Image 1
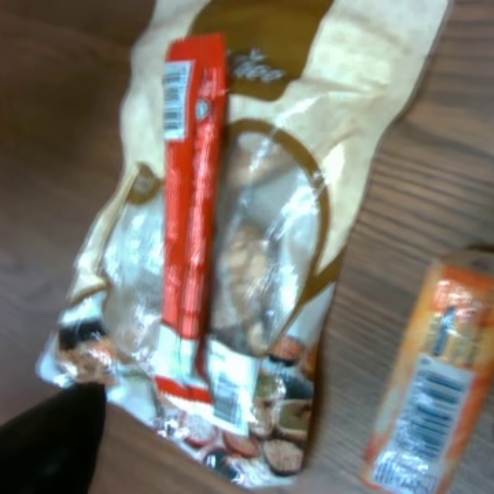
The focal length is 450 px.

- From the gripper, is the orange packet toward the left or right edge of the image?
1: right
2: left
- 1
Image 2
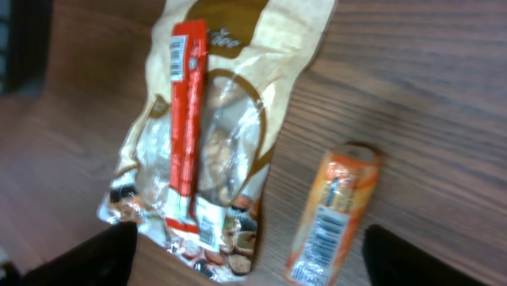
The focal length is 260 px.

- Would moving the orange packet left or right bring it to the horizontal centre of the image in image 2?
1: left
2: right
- 1
